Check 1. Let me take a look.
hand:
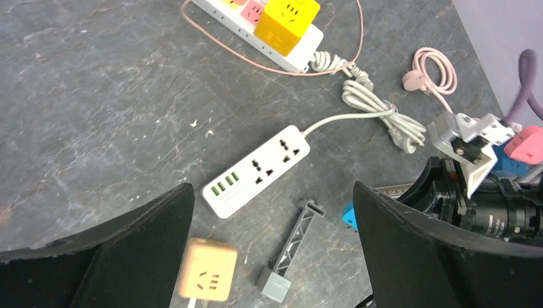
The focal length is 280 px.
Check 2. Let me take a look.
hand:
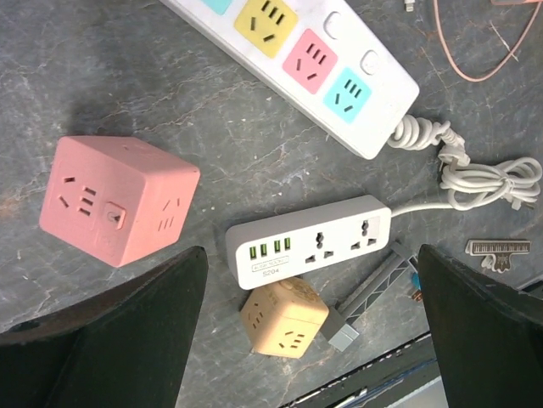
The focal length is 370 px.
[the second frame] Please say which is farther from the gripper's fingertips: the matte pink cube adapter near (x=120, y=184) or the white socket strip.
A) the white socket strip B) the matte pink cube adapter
A
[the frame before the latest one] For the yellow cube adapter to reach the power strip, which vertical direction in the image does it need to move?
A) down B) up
A
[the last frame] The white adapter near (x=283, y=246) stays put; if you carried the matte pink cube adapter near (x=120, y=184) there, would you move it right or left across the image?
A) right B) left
A
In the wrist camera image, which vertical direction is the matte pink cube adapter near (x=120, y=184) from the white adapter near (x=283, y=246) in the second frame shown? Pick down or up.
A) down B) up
B
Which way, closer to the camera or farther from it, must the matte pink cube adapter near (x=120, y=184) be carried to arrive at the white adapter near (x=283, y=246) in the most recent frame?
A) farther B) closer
A
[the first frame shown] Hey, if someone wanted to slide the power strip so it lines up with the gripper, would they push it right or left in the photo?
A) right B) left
A
